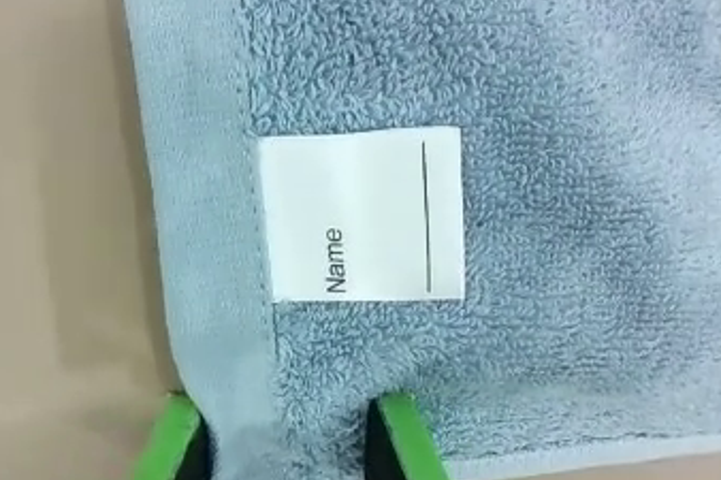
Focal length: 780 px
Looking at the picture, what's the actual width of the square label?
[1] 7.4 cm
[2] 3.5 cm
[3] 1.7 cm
2
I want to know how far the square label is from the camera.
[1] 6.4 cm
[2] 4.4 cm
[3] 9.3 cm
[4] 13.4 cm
4
